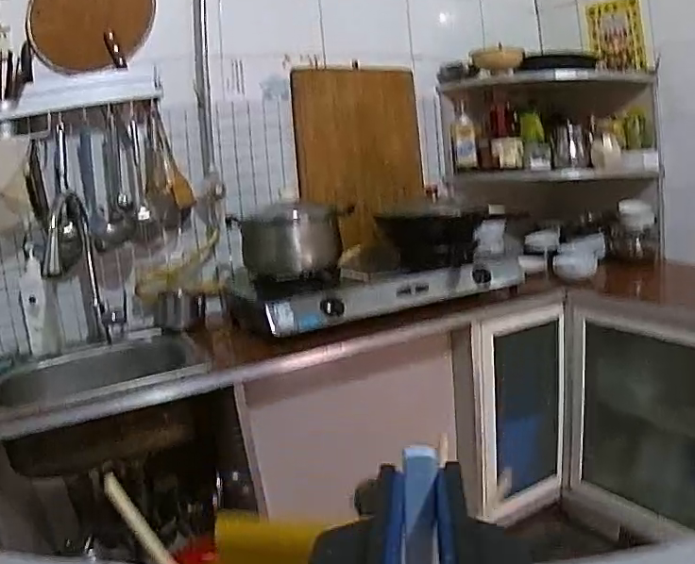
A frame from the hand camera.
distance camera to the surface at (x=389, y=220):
61in
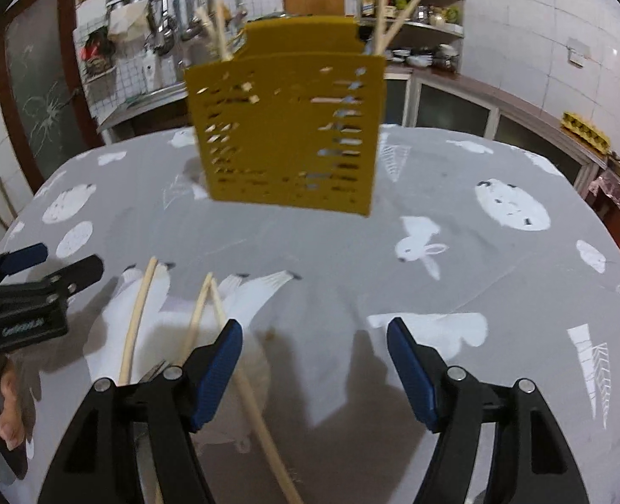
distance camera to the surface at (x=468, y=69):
48in
